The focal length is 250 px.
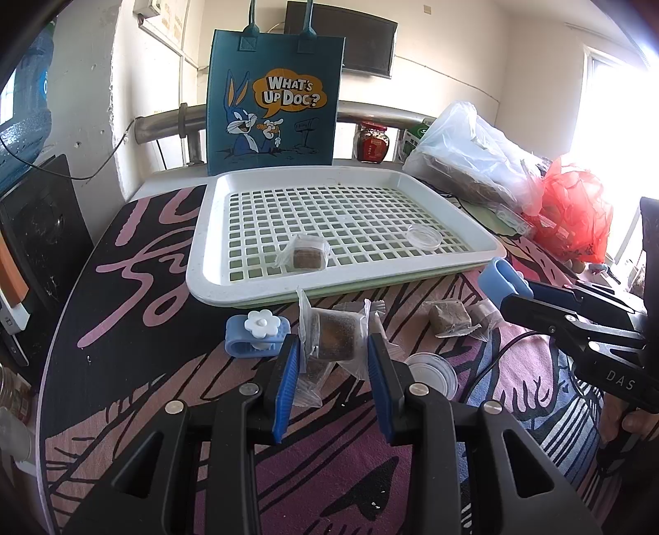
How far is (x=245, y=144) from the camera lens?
0.42m

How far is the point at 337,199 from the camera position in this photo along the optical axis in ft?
1.09

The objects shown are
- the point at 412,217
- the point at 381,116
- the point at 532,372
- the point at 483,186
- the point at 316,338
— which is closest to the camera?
the point at 316,338

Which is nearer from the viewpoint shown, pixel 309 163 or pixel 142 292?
pixel 142 292

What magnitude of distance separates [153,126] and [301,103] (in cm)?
32.2

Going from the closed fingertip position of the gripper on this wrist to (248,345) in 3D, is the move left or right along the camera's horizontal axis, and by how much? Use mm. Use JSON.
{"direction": "left", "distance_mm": 53}

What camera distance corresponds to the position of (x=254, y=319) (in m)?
0.15

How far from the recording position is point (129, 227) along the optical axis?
9.97 inches

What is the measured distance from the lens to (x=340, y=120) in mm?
539

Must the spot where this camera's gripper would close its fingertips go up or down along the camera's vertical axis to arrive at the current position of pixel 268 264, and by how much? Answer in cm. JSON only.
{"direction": "up", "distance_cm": 4.5}

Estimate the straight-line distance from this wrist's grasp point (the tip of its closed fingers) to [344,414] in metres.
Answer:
0.05

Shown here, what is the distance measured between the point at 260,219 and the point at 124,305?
0.560ft

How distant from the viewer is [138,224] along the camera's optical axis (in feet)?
0.86

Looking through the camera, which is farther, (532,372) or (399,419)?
(532,372)

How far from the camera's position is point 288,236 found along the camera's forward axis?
249 millimetres

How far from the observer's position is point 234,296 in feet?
0.48

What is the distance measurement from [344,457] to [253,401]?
0.08 m

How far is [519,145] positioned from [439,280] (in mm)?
2434

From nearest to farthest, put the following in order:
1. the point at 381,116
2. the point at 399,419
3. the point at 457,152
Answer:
the point at 399,419 < the point at 457,152 < the point at 381,116

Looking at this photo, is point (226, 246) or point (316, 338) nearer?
point (316, 338)

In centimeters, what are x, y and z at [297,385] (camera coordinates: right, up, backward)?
(-1.8, -5.8, -12.5)

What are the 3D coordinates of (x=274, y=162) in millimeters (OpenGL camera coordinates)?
(-111, 225, -455)

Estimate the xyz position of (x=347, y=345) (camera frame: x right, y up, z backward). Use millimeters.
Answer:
(7, -31, -109)

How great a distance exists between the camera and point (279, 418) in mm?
69

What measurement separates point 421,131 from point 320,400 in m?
0.63

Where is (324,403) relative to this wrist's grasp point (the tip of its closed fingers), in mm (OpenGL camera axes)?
(-3, -40, -6)

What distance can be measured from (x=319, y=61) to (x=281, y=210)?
0.34 meters
